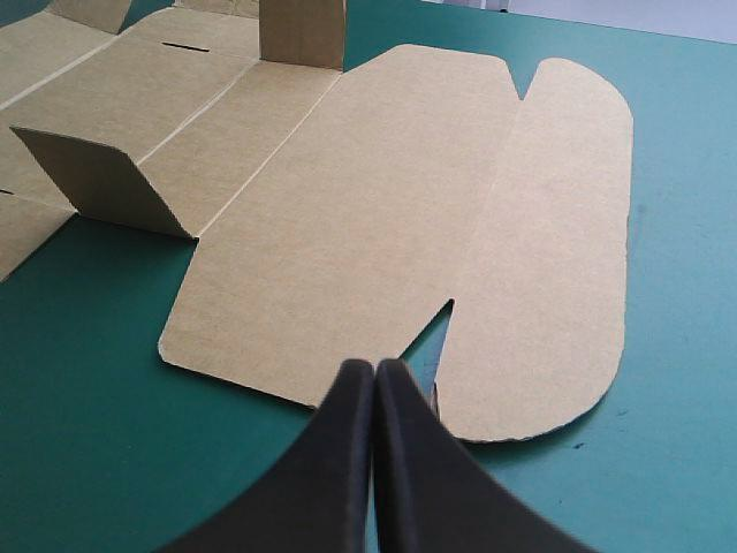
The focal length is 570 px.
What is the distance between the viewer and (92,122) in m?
0.51

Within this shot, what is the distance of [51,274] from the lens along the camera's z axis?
37.3 centimetres

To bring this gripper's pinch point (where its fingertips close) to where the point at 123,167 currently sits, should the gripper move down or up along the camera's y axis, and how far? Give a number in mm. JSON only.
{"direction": "up", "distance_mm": 83}

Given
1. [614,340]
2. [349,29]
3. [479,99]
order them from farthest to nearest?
[349,29] > [479,99] > [614,340]

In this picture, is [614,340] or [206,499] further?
[614,340]

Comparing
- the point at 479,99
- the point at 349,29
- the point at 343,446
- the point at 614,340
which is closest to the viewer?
the point at 343,446

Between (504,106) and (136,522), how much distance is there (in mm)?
445

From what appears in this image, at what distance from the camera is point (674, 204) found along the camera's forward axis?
42.8 centimetres

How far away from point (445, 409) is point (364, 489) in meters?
0.23

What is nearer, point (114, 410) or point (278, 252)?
point (114, 410)

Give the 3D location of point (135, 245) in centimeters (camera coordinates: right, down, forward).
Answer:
(-16.0, -0.3, 39.4)

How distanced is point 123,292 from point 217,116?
0.716ft

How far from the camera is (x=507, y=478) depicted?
0.27m

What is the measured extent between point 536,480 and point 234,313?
0.19 meters

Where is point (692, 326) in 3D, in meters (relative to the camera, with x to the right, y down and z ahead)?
(0.193, 0.046, 0.341)

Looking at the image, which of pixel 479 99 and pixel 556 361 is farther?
pixel 479 99

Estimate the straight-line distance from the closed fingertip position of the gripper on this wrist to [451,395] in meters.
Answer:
0.19

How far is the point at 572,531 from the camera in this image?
10.02 inches

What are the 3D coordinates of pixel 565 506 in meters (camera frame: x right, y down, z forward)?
(0.091, 0.118, 0.263)

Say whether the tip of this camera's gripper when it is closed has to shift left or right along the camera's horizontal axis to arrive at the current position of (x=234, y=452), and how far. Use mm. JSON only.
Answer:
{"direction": "left", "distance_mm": 67}

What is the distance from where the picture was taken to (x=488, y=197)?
1.419 ft

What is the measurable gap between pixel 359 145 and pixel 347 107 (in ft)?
0.22

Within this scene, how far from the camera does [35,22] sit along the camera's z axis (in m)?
0.68

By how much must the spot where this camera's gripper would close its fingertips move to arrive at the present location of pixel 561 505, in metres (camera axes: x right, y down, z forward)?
(0.088, 0.085, 0.141)

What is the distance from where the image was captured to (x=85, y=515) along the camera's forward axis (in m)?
0.26

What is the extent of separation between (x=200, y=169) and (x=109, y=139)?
0.10 m

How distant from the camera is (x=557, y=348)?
327 mm
